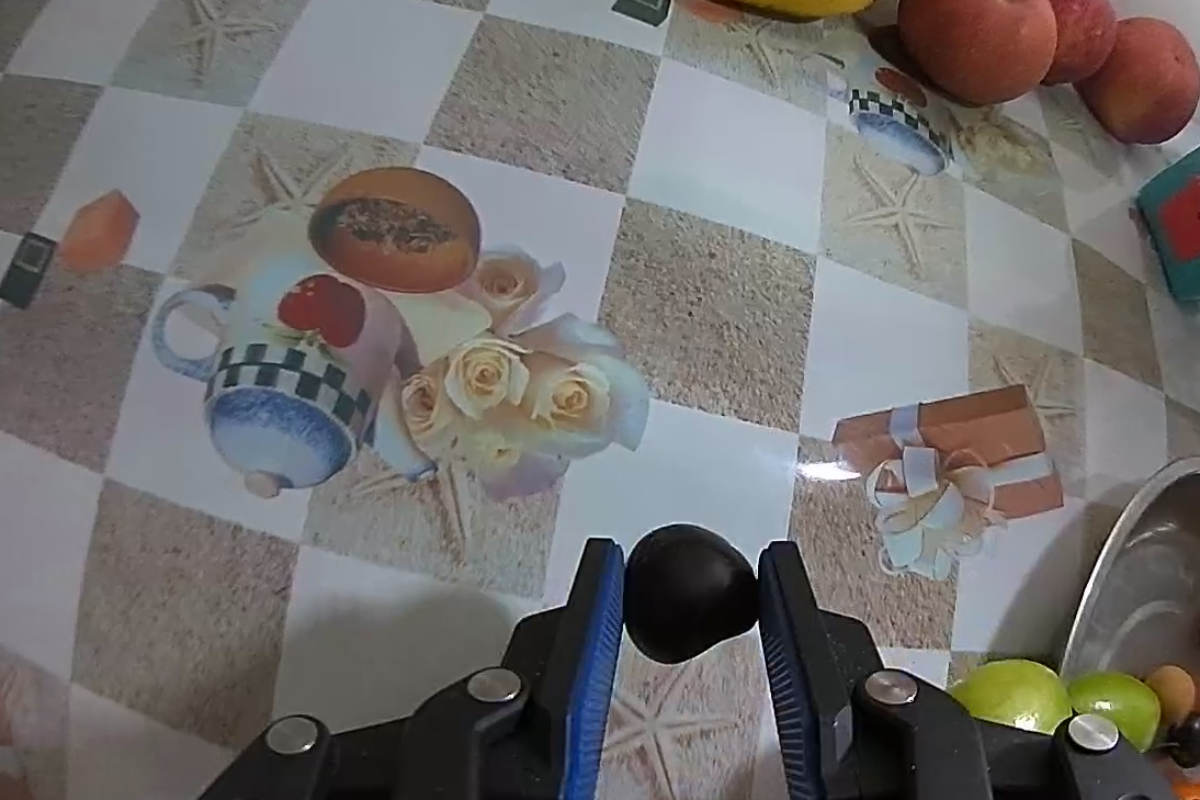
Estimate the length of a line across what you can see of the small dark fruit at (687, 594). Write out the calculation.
Physical size ≈ 2.5 cm
Edge pixels: (656, 529), (712, 647)
Apparent size = √((712 - 656)² + (647 - 529)²) = 131 px
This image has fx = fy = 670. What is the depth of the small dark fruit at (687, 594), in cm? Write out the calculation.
Distance from the camera = focal length × physical size / apparent size = 670 × 2.5 / 131 = 12.8 cm
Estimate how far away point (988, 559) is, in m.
0.21
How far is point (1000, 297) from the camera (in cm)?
24.6
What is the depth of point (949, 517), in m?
0.21
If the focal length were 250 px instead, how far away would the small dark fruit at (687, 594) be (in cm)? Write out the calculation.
Distance from the camera = focal length × physical size / apparent size = 250 × 2.5 / 131 = 4.8 cm
